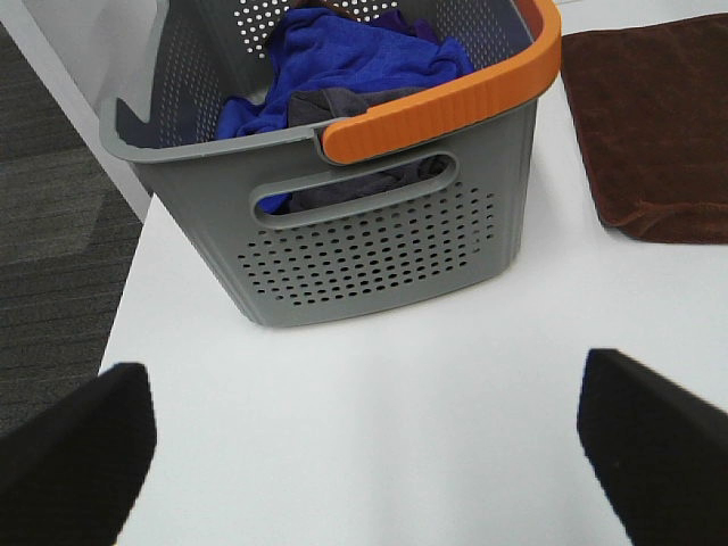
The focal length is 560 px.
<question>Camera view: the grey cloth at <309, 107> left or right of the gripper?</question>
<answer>Left</answer>
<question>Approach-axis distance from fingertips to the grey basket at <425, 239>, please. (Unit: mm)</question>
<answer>Approx. 247 millimeters</answer>
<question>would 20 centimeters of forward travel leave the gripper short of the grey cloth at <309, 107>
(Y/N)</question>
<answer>Y</answer>
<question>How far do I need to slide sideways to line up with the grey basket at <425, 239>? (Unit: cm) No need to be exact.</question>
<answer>5 centimeters right</answer>
